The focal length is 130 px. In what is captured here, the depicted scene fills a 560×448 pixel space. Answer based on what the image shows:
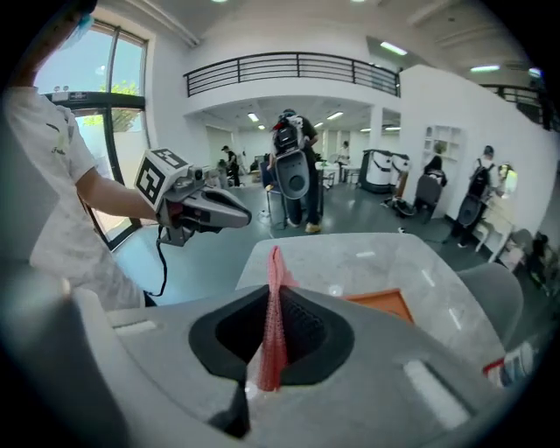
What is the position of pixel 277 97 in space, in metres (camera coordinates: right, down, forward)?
(0.024, -3.118, 2.627)

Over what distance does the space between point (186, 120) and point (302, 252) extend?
162.81 inches

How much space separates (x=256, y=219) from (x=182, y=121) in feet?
10.32

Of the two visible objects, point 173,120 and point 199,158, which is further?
point 199,158

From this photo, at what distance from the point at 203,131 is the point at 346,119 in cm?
486.3

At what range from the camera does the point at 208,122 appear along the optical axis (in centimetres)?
322.7

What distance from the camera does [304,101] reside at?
9.301 ft

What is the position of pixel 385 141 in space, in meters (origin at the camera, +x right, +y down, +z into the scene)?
(3.689, -2.703, 3.338)

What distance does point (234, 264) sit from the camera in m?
1.33

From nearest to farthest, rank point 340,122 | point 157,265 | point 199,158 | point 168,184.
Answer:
point 168,184, point 157,265, point 199,158, point 340,122

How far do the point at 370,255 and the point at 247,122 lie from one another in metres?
5.28

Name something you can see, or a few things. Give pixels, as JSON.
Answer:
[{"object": "thin pink mesh cloth", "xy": [272, 325]}]

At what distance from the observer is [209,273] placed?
4.025 feet

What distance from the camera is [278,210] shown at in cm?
231.5

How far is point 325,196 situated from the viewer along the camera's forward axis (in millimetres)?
2859

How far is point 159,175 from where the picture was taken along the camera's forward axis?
0.14m

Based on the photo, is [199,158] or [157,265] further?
[199,158]

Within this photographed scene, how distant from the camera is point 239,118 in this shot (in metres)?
3.86
